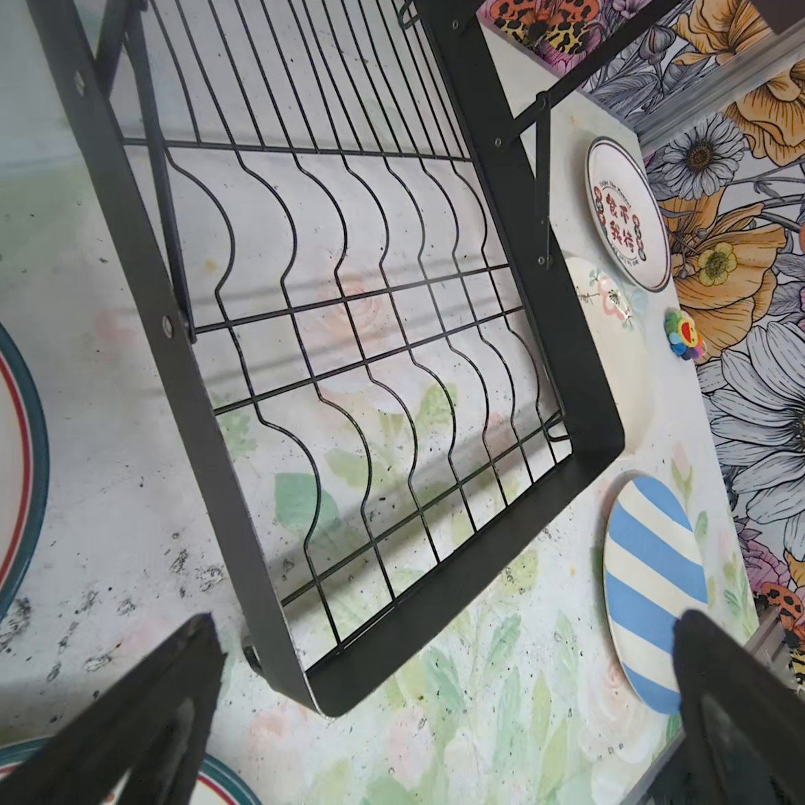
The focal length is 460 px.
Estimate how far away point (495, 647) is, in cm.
32.1
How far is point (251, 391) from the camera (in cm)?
24.2
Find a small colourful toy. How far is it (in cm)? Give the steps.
Location: (683, 334)
Edge pixels: (671, 310), (693, 359)
Span in the image = √((693 - 671)² + (359 - 310)²) = 54 px
Real span ≈ 7.1 cm
Distance = focal length · real span / span in the image = 460 · 7.1 / 54 = 60.5 cm
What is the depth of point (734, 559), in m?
0.617
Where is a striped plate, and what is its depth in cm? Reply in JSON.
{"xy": [655, 586], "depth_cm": 47.3}
